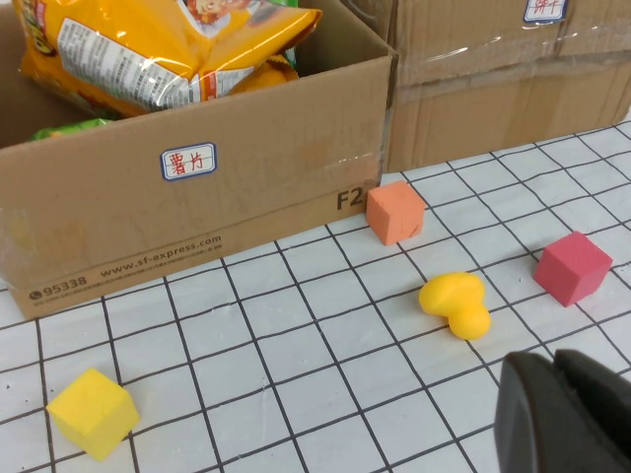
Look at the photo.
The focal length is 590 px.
Q: please estimate depth for pixel (514, 214)
A: 0.538 m.
Q: Not the pixel distance, the real one: how far is pixel (268, 37) from pixel (480, 329)?
A: 0.247 m.
Q: Depth reading at pixel (480, 329)?
A: 0.429 m.
Q: Which of these two is further from the camera: pixel (438, 139), pixel (138, 439)?
A: Pixel (438, 139).
